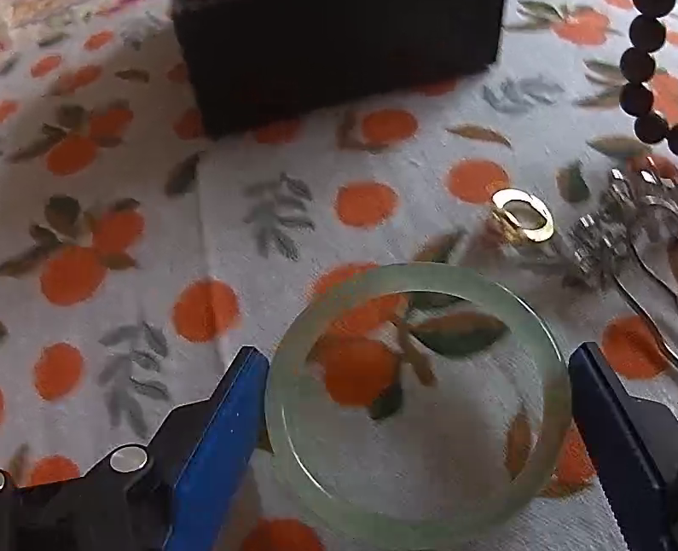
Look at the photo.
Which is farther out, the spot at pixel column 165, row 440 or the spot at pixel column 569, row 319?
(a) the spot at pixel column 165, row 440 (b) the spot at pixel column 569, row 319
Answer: b
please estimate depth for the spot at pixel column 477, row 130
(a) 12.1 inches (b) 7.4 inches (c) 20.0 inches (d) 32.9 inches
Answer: b
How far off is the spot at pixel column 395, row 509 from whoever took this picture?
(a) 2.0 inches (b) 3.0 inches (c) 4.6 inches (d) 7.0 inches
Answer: c
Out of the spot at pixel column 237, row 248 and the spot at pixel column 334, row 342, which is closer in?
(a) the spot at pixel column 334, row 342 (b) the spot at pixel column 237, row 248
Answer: a
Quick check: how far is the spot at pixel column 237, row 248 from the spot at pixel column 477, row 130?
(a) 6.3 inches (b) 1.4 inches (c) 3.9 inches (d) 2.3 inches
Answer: c
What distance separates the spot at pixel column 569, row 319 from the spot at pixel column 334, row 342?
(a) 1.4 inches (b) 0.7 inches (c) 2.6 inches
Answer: c
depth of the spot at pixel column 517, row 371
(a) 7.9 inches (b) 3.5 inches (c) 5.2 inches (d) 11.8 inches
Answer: c
